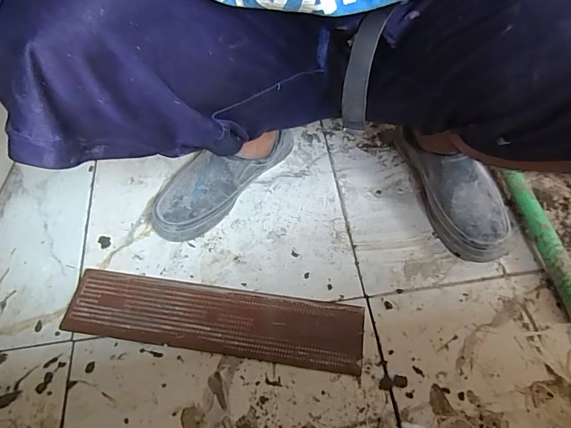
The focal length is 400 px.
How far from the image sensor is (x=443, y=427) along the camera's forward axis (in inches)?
18.43

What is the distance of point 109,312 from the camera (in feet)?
1.795

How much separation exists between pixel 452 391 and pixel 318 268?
8.88 inches

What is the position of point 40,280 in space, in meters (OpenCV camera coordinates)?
(-0.362, 0.099, 0.594)

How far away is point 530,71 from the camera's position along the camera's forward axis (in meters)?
0.262

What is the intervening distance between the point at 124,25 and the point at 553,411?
1.902 ft

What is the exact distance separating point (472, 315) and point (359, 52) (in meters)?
0.373

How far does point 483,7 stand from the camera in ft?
1.003

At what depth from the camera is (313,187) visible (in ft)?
2.148

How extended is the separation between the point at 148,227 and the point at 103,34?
0.427 m

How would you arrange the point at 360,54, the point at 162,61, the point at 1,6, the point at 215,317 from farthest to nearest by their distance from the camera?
the point at 215,317, the point at 360,54, the point at 162,61, the point at 1,6

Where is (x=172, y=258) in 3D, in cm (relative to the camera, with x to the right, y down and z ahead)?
(-16.9, 6.7, 59.9)

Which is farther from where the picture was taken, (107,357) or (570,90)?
(107,357)

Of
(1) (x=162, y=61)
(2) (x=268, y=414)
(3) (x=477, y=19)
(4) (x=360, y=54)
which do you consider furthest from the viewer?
(2) (x=268, y=414)

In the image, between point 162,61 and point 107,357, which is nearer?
point 162,61

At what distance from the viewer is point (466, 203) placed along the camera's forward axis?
564 millimetres

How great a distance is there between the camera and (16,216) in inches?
25.78

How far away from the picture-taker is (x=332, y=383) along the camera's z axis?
497mm

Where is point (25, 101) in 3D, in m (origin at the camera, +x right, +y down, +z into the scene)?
(-0.152, -0.066, 0.236)

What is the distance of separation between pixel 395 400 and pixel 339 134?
1.412 ft

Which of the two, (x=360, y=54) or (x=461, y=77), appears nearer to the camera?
(x=461, y=77)

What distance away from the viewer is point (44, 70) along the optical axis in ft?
0.770

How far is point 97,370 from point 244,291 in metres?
0.213
